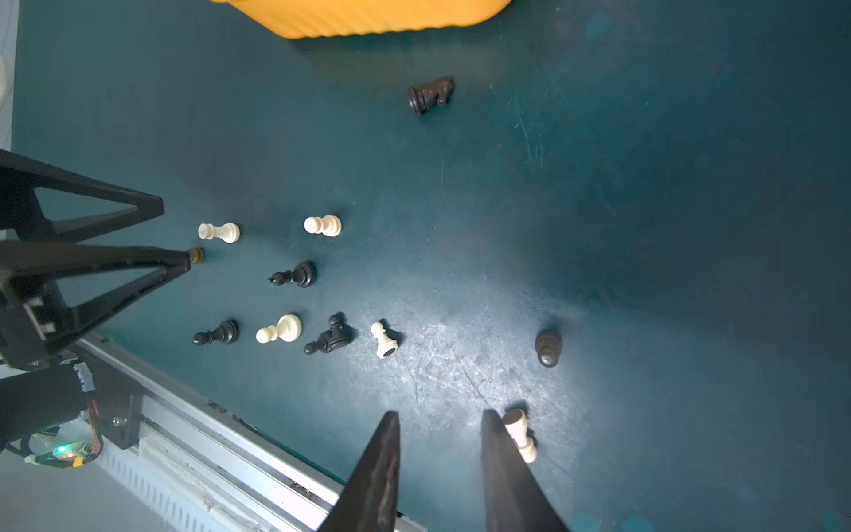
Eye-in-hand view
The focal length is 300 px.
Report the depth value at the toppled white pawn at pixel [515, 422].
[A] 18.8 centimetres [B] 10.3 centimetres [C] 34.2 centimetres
A
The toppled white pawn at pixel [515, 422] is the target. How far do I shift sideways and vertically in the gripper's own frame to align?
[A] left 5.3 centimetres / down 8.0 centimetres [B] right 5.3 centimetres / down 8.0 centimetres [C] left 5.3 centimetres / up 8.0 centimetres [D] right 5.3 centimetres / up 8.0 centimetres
B
